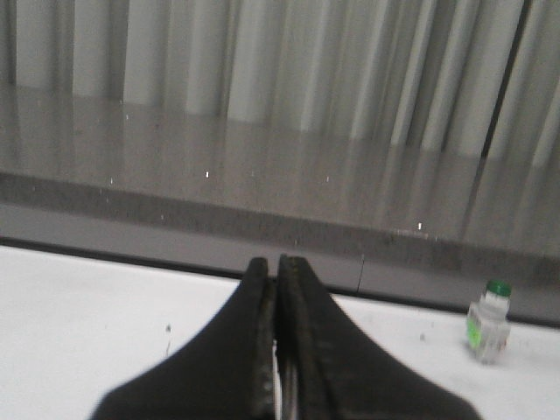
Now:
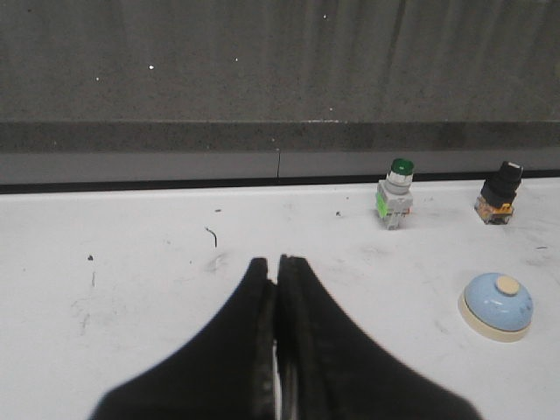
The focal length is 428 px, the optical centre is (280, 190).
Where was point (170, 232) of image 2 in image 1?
hidden
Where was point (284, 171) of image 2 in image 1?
[366, 282]
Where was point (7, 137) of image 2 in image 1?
[121, 206]
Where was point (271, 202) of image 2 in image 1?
[350, 311]
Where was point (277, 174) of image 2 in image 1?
[358, 285]
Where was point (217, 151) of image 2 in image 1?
[302, 250]
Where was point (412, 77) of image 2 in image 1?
[501, 215]
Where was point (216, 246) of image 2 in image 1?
hidden
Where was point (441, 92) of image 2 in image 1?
[534, 231]
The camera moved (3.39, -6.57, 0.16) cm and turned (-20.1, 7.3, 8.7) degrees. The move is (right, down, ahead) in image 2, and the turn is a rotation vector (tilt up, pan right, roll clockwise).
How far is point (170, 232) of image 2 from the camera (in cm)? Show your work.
In image 1: hidden, so can't triangulate
Estimated depth ≈ 48.0 cm
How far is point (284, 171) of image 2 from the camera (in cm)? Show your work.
In image 1: (366, 282)
Lens distortion: small
With the camera's turn undone = (366, 282) rotated by (20.1, -7.3, -8.7) degrees = (311, 121)
Disparity in y = 121 - 171 = -50 px
Pixels from centre = 121 - 190 = -69 px
Depth = (focal length × move down - pixels from centre × move ahead) / disparity = (428 × (-6.57) - (-69) × 0.16) / (-50) = (-2811.96 - (-11.04)) / (-50) = -2800.92 / (-50) = 56.0 cm
